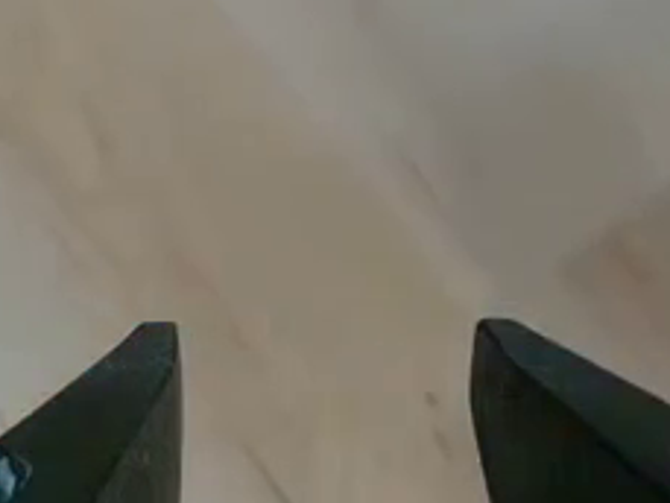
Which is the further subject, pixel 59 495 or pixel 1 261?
pixel 1 261

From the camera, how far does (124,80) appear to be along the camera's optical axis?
0.154 meters

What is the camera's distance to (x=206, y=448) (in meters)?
0.164

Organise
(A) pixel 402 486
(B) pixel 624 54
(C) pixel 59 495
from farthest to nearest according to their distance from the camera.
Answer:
1. (A) pixel 402 486
2. (B) pixel 624 54
3. (C) pixel 59 495

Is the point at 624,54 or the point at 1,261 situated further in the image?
the point at 1,261

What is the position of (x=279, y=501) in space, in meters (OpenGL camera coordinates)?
(-0.010, -0.042, -0.162)

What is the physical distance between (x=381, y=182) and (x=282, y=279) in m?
0.023

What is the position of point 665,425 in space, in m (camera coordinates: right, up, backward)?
(0.027, -0.014, -0.082)

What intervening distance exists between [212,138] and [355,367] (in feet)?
0.140

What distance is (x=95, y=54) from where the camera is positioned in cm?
15.5

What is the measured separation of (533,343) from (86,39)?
0.093 meters

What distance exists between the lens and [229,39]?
0.147 metres

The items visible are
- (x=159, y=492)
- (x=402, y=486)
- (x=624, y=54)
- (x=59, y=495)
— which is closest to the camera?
(x=59, y=495)

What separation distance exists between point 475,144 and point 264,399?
0.178 feet

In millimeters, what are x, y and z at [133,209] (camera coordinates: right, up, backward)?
(-34, 7, -159)

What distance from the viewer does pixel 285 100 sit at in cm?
14.7

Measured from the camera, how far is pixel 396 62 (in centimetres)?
14.1

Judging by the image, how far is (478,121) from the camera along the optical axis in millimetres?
139

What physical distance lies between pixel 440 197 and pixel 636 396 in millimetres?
59

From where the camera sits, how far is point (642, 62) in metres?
0.131

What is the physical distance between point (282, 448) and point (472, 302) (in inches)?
1.62

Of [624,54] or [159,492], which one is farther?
[624,54]

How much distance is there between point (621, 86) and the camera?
0.132 metres
